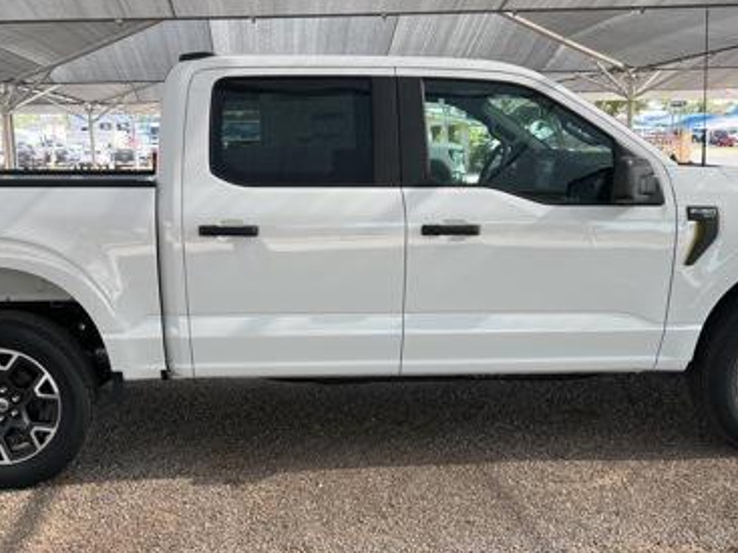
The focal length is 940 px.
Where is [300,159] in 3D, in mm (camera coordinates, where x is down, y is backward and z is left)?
(-548, -4473, 327)

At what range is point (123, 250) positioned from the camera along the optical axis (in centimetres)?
428

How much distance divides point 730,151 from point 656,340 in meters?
57.7

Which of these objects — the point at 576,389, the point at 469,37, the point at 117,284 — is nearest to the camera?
the point at 117,284

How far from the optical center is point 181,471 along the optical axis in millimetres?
4691

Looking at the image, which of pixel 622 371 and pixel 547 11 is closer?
pixel 622 371

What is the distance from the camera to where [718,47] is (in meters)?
17.5

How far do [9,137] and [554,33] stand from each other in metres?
11.8

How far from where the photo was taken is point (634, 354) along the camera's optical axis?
186 inches

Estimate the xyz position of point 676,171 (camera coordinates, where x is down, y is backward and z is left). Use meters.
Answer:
(-0.50, -4.68, -1.48)

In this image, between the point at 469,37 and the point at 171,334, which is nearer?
the point at 171,334

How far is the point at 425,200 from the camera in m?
4.47

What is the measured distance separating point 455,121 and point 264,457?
198 cm

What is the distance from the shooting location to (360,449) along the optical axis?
5.03 meters

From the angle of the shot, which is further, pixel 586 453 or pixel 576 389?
pixel 576 389

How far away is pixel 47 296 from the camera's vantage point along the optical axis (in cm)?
442

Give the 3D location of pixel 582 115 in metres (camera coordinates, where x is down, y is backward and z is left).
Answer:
(-0.77, -4.66, -1.02)

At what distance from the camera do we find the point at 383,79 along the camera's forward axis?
455 cm

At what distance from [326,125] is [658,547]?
2.39 m

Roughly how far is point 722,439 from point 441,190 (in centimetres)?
214

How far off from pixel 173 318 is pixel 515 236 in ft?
5.46

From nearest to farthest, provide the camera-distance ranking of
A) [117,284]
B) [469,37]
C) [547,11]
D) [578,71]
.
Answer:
[117,284] < [547,11] < [469,37] < [578,71]

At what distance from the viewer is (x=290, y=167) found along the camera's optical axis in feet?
14.6
